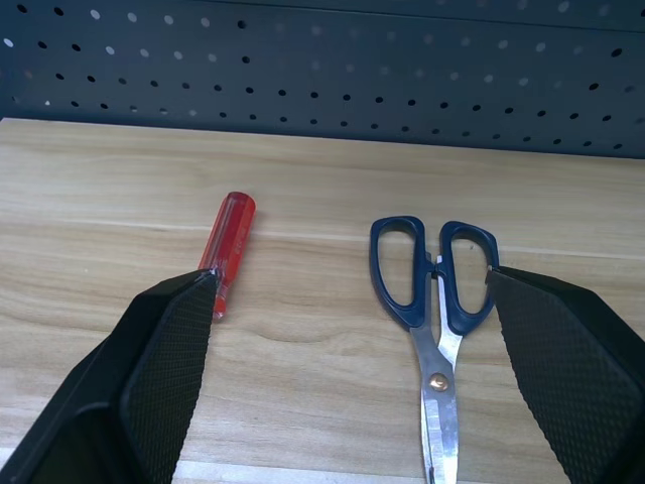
1. Quick one: the surface at <340, 452> or the blue-handled scissors at pixel <434, 301>, which is farther out from the camera?
the blue-handled scissors at pixel <434, 301>
2. ok so the surface at <282, 322> and the surface at <538, 118>, which one is further away from the camera in this shot
the surface at <538, 118>
3. Which of the surface at <237, 416> and the surface at <145, 364> is at the greater distance from the camera?
the surface at <237, 416>
4. Tell me whether the surface at <205, 172> is closer to the camera than the surface at <291, 284>. Write 1 for yes and 0 for no.
0
